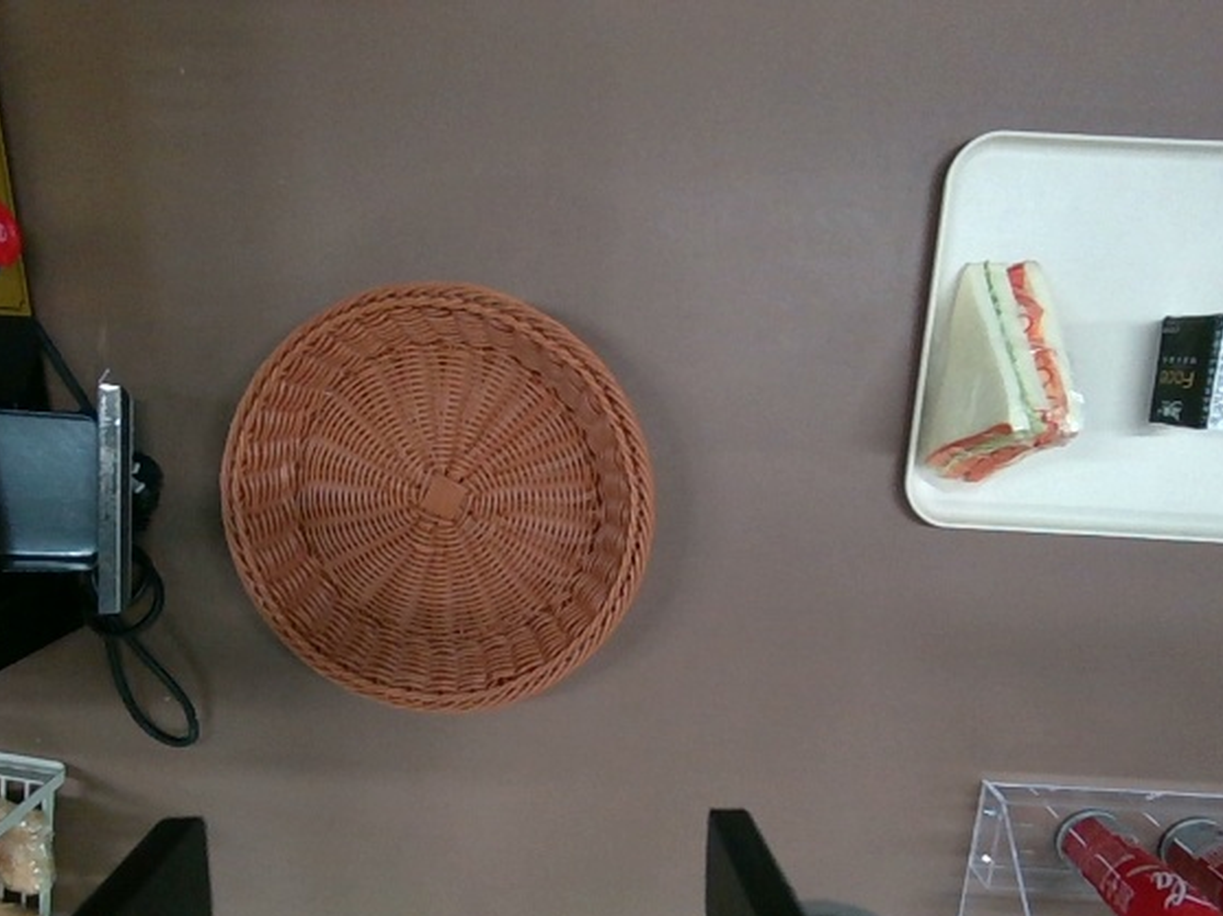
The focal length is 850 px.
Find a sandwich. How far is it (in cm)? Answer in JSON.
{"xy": [1000, 399], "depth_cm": 52.1}
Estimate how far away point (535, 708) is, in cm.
66.3
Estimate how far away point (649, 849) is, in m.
0.688
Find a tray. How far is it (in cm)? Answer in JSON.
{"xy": [1143, 229], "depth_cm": 56.9}
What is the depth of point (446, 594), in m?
0.634
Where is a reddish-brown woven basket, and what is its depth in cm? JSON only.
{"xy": [441, 476], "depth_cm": 61.1}
